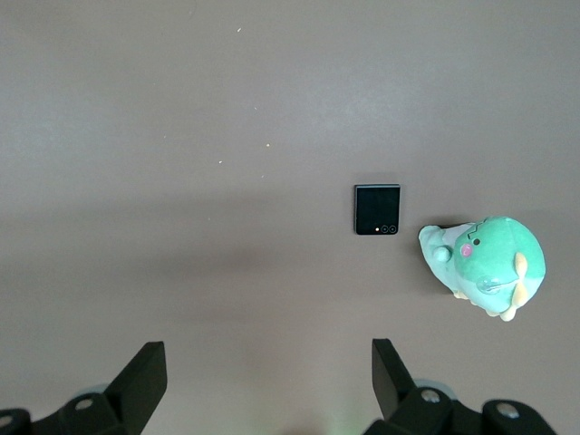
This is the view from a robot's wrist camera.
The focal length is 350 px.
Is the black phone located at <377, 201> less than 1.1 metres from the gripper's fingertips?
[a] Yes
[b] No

[a] Yes

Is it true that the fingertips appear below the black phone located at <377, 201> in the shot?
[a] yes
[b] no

[a] yes

